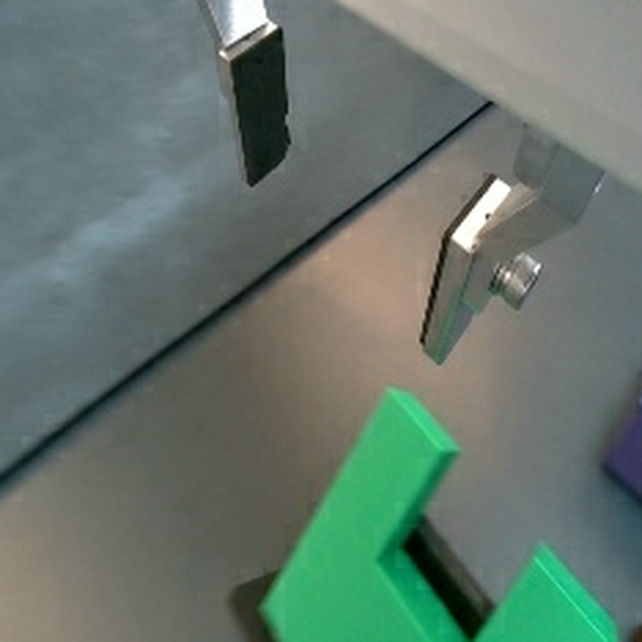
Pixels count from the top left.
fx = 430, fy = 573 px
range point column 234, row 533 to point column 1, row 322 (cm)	17.8
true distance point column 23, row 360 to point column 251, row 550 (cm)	17.1
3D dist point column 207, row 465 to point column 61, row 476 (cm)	9.2
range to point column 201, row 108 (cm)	32.4
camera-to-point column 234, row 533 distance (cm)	24.6
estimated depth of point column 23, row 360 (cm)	27.0
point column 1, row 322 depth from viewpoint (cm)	26.6
